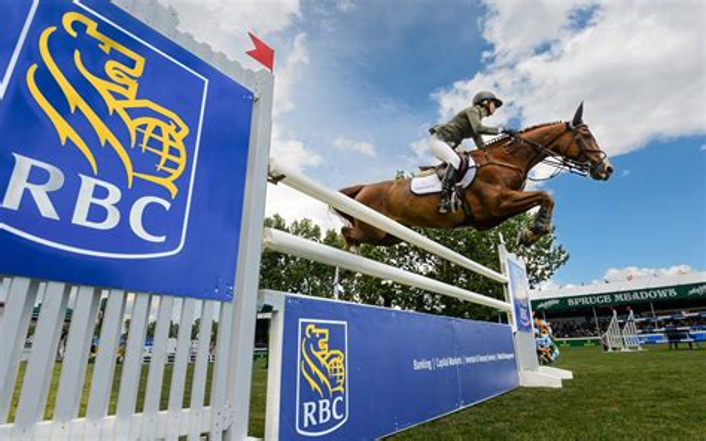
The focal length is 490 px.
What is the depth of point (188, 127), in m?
2.291
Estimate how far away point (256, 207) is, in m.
2.485
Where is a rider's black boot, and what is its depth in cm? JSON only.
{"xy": [447, 189], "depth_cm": 432.3}
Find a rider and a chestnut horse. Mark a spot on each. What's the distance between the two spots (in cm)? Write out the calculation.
Rider: pixel (459, 134), depth ~ 472.0 cm
Chestnut horse: pixel (487, 183), depth ~ 439.3 cm
Offset across the image ~ 53.5 cm
Depth offset = 472.0 - 439.3 = 32.7 cm
Total distance = sqrt(offset across the image**2 + depth offset**2) = sqrt(53.5**2 + 32.7**2) = 62.7 cm
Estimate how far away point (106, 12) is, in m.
2.102
